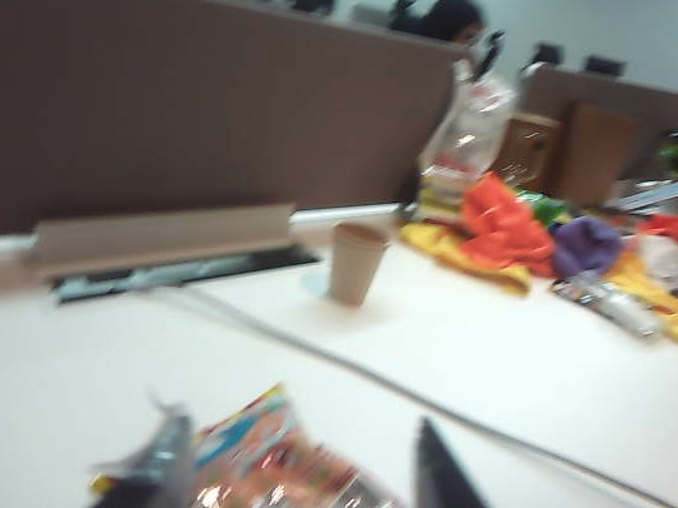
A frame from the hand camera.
(1) More than 40 mm wide: is that true of the cup near [359, 244]? Answer yes or no.
Solution: yes
(2) Length of the cup near [359, 244] (longest side) (millimeters)?
Solution: approximately 110 mm
(3) Depth reading at the cup near [359, 244] (millimeters)?
Solution: approximately 716 mm
